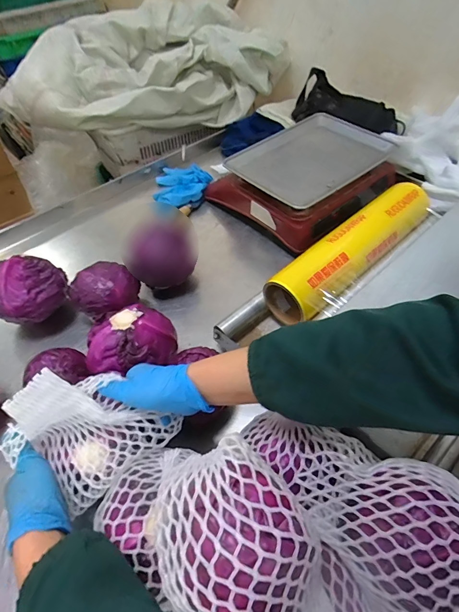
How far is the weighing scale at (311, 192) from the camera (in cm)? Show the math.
Endpoints: (206, 199), (393, 146)
Physical size ≈ 45.9 cm
Size in pixels = √((393 − 206)² + (199 − 146)²) = 194 px
Focal length ≈ 360 px
Depth = focal length × physical size / size in pixels = 360 × 45.9 / 194 = 85.2 cm
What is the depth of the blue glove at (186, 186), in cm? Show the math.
Endpoints: (156, 180), (213, 180)
Physical size ≈ 14.4 cm
Size in pixels = 213 − 156 = 57 px
Depth = focal length × physical size / size in pixels = 360 × 14.4 / 57 = 90.9 cm
